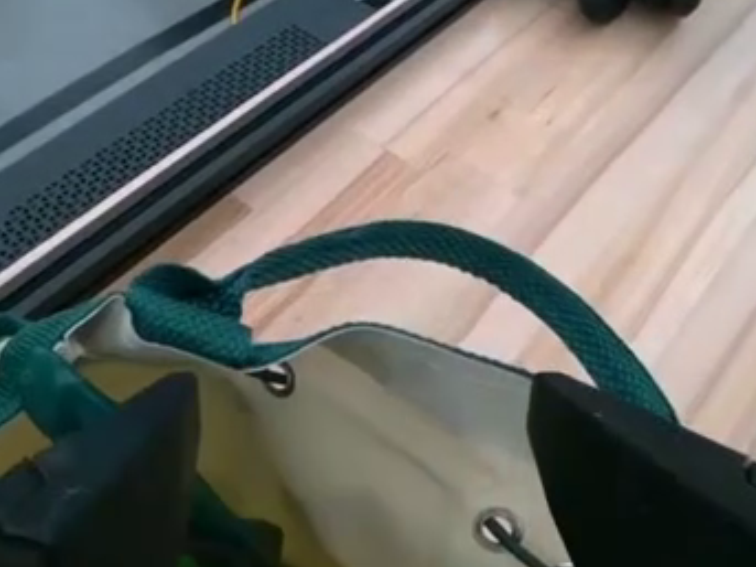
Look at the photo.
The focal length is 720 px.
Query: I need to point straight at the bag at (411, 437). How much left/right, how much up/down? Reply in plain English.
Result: To face the bag at (411, 437) head-on, the hand should translate 1.1 cm right and 2.4 cm down.
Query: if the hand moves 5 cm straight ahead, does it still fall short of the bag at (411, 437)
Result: no
